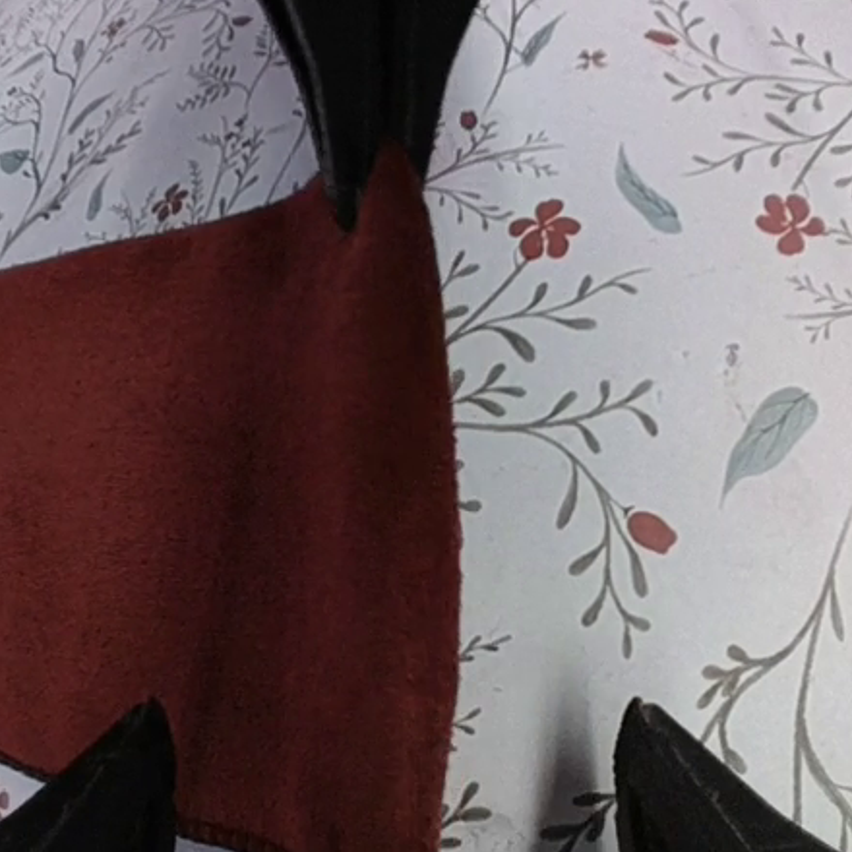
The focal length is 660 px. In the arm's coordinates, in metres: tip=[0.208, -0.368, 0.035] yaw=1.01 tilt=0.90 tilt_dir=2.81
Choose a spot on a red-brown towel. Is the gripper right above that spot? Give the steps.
Red-brown towel: at (117, 475)
Spot straight below the gripper: (423, 734)
Offset right in the image ≈ -0.078 m
Offset up in the image ≈ 0.058 m
Image right, in the arm's axes = (cos(yaw), sin(yaw)) = (cos(1.01), sin(1.01)) = (0.532, 0.847)
Image up, in the arm's axes = (-sin(yaw), cos(yaw)) = (-0.847, 0.532)
Move = offset right * image right + offset up * image up = -0.078 * (0.532, 0.847) + 0.058 * (-0.847, 0.532) = (-0.091, -0.035) m
New position = tip + move = (0.208, -0.368) + (-0.091, -0.035) = (0.117, -0.403) m
Length of the move = sqrt((-0.091)^2 + (-0.035)^2) = 0.097 m
Lined up (within 0.02 m)? 0.097 >= 0.02, so no
